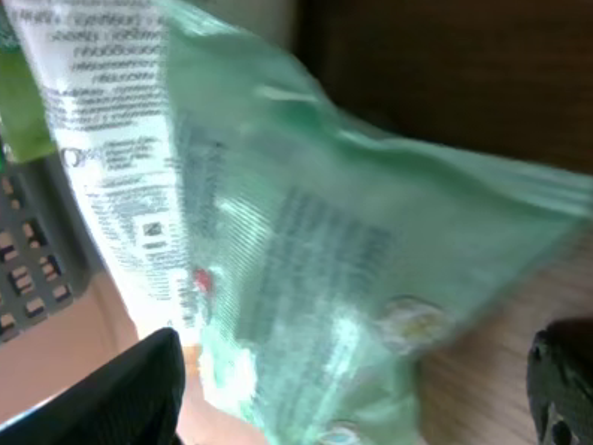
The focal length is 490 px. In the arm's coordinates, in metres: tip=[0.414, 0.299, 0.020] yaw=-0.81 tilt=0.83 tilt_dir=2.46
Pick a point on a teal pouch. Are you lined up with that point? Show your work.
Teal pouch: pixel (368, 232)
Going straight down, the gripper lands at: (354, 355)
Gap right in the image ≈ 0.004 m
Gap up in the image ≈ 0.033 m
Image right, in the arm's axes = (cos(yaw), sin(yaw)) = (cos(-0.81), sin(-0.81)) = (0.689, -0.724)
Image up, in the arm's axes = (-sin(yaw), cos(yaw)) = (0.724, 0.689)
Move = gap right × image right + gap up × image up = 0.004 × (0.689, -0.724) + 0.033 × (0.724, 0.689) = (0.027, 0.020) m
Goal = tip + move = (0.414, 0.299) + (0.027, 0.020) = (0.441, 0.319) m
Distance to move = √(0.027² + 0.020²) = 0.034 m
Lined up (within 0.02 m)? 0.034 ≥ 0.02, so no
